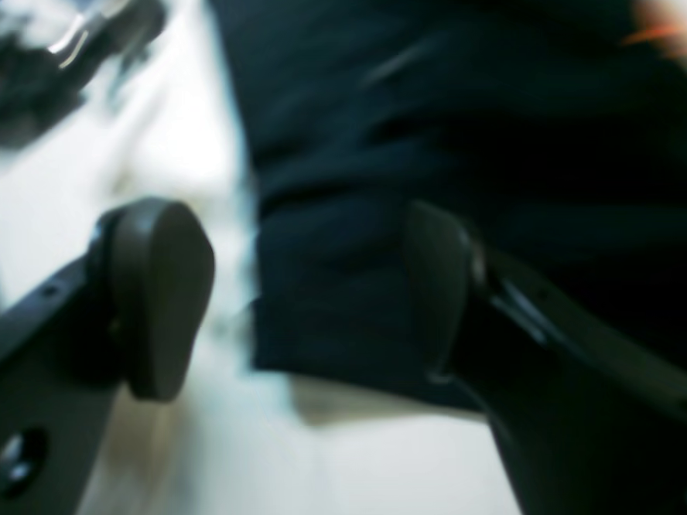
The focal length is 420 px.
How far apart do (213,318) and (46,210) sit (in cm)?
18.0

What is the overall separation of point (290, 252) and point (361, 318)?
56 mm

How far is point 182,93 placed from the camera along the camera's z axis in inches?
12.18

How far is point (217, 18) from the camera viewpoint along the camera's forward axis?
32.9 cm

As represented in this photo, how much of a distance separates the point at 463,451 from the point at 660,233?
0.419ft

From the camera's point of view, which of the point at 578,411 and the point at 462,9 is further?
the point at 462,9

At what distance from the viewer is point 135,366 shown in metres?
0.080

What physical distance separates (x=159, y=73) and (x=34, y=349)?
0.327 m

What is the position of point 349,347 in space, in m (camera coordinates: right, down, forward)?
(0.002, 0.045, 0.213)

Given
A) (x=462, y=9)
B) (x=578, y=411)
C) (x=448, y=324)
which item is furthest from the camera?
(x=462, y=9)

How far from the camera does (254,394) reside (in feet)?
0.712

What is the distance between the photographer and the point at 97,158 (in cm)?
30.8

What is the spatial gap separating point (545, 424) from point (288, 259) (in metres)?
0.180

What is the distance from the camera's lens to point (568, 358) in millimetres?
65

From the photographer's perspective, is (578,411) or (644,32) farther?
(644,32)

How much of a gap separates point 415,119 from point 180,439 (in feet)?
0.685

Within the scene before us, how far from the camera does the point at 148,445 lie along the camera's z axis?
221mm

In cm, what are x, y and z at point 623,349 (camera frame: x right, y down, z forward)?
(4.0, 1.3, 6.6)

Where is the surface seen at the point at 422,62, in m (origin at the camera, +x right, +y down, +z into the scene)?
(0.043, -0.110, 0.245)

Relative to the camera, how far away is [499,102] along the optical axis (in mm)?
218

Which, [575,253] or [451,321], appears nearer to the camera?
[451,321]

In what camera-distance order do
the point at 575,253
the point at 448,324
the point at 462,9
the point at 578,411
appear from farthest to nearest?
the point at 462,9 → the point at 575,253 → the point at 448,324 → the point at 578,411

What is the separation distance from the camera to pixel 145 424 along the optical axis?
22.5 centimetres
